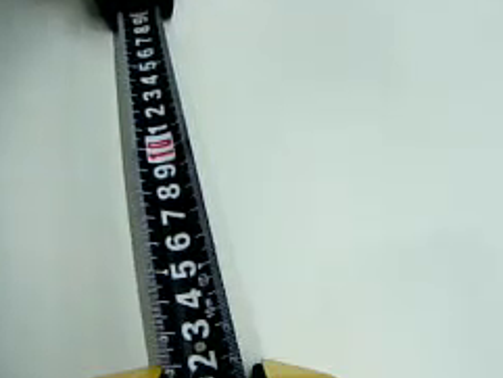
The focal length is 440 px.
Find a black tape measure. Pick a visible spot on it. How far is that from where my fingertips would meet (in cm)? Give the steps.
Where the fingertips would meet: pixel (213, 362), depth ≈ 12.5 cm
Black tape measure: pixel (197, 356), depth ≈ 12.1 cm
Forward = object depth - fingertip depth = 12.1 - 12.5 = -0.4 cm
Right of the fingertips ≈ -0.5 cm
Down from the fingertips ≈ -0.5 cm
Total distance = √(forward² + right² + down²) = √((-0.4)² + (-0.5)² + (-0.5)²) = 0.8 cm
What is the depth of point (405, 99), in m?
0.189
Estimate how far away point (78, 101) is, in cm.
20.2
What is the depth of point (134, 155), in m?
0.170
